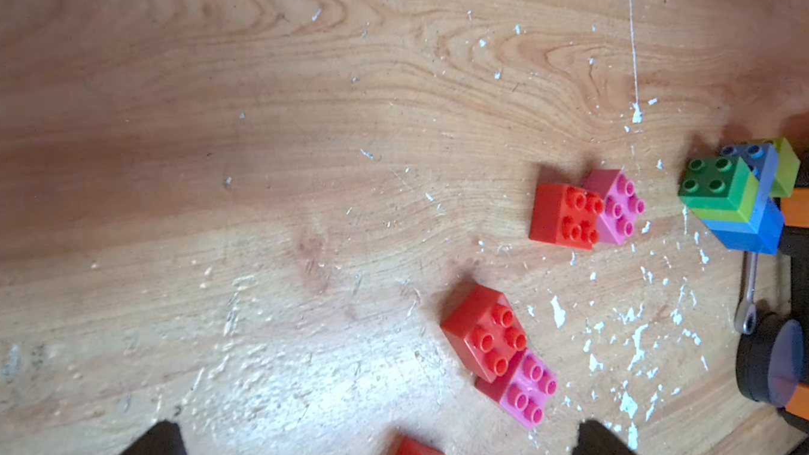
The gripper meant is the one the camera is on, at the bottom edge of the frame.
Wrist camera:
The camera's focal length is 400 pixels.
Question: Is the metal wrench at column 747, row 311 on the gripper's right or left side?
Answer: right

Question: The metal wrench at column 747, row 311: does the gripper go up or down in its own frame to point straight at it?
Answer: down

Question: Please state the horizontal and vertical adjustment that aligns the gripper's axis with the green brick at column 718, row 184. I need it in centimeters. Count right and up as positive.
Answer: [24.9, -2.5]

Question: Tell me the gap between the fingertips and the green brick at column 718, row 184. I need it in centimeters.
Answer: 32.5

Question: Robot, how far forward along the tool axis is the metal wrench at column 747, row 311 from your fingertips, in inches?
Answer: 8.6

